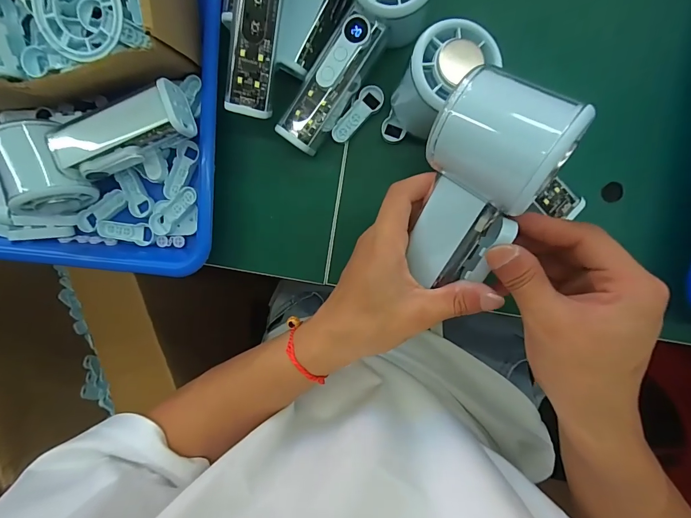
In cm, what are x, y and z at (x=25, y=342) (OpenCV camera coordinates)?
(-56.8, 14.9, 62.9)

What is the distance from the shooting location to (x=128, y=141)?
0.259 m

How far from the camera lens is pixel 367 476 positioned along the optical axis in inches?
7.77

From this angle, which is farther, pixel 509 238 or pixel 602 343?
pixel 509 238

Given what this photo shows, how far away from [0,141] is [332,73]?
0.247 meters

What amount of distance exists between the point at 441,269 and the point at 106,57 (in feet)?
0.841

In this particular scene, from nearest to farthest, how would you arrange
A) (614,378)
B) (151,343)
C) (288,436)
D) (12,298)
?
(614,378) → (288,436) → (151,343) → (12,298)

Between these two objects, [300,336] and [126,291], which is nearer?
[300,336]

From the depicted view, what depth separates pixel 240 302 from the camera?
51.6cm

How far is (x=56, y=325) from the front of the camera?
0.707m

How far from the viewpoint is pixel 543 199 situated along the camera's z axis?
9.55 inches

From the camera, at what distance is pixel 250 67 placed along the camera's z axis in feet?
0.762

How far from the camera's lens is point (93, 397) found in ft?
2.432

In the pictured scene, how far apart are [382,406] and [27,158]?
320 millimetres

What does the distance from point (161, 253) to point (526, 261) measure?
278 millimetres

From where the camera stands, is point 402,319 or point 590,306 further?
point 402,319

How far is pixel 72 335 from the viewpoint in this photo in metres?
0.738

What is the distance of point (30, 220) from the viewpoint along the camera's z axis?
0.970 ft

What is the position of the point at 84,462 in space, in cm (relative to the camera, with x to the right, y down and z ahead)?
(-17.3, 13.4, 23.3)

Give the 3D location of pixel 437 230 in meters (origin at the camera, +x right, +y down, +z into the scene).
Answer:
(0.055, -0.017, 0.210)

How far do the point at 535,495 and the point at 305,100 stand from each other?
0.308m

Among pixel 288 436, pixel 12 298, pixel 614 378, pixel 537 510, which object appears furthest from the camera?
pixel 12 298

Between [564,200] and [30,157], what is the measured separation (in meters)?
0.388
